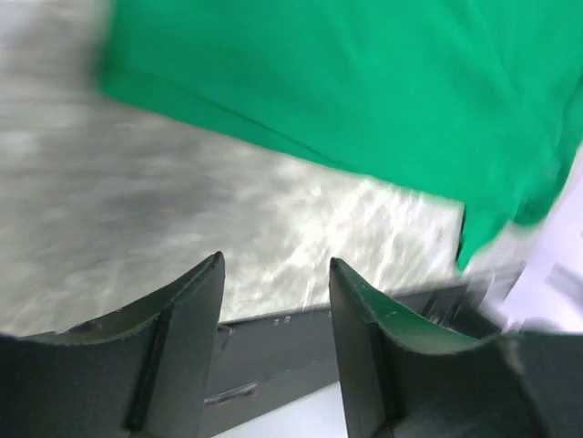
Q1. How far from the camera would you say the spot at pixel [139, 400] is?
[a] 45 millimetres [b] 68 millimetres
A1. [b]

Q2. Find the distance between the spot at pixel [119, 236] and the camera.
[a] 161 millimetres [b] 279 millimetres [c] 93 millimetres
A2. [a]

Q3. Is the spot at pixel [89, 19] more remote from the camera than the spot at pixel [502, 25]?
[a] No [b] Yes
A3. [a]

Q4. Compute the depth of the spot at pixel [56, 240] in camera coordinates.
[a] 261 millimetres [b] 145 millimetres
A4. [b]

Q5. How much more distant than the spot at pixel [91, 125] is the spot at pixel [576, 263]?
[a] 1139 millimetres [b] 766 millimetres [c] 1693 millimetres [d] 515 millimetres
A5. [d]

